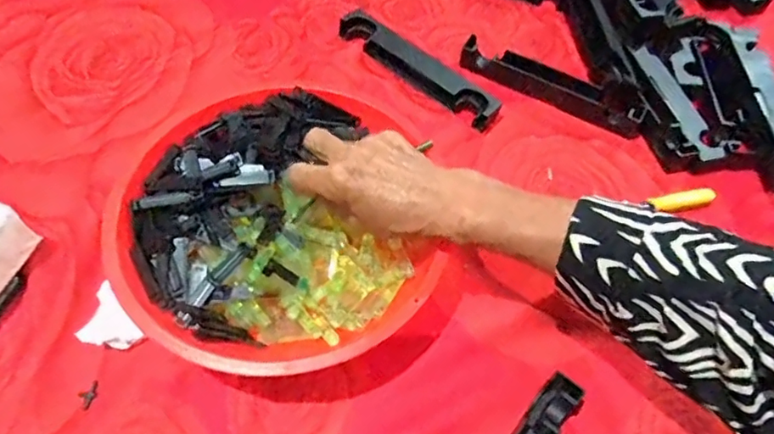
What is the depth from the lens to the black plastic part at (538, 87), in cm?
56.5
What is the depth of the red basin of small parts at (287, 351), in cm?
42.8
